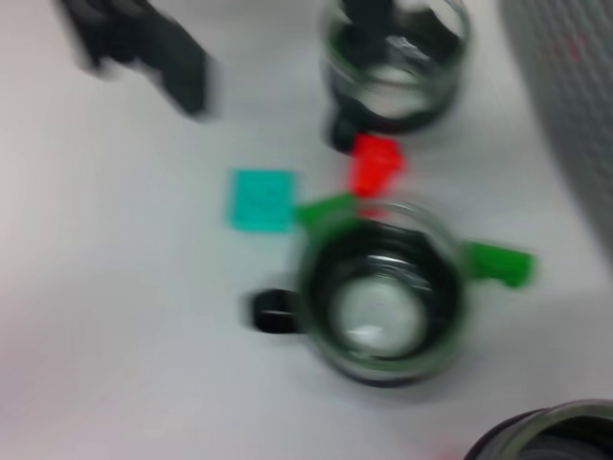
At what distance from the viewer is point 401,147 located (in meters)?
0.32

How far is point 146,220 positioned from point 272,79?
0.365ft

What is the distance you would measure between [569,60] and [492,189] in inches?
2.76

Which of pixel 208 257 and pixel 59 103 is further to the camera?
pixel 59 103

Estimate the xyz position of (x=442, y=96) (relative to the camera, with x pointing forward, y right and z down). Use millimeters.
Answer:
(301, 67, -70)

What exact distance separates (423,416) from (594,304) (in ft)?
0.32

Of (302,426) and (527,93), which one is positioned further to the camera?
(527,93)

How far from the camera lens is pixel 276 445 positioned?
0.26 m

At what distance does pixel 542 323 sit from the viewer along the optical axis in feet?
0.90

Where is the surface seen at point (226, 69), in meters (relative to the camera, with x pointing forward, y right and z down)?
(0.346, -0.051, -0.097)

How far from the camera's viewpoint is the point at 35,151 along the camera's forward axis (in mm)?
329

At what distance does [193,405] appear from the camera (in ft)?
0.87

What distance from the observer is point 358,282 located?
0.935 ft

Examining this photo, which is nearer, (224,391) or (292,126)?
(224,391)

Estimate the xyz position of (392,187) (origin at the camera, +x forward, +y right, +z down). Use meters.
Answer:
(0.307, 0.042, -0.024)

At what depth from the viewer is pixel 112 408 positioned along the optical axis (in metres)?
0.27

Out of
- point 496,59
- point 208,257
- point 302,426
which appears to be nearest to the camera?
point 302,426

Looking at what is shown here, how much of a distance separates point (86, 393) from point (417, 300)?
16.1 centimetres

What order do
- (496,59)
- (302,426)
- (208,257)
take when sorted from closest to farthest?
(302,426) → (208,257) → (496,59)

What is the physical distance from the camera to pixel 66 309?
289 mm

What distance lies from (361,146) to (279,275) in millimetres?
81

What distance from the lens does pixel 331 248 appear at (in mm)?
266
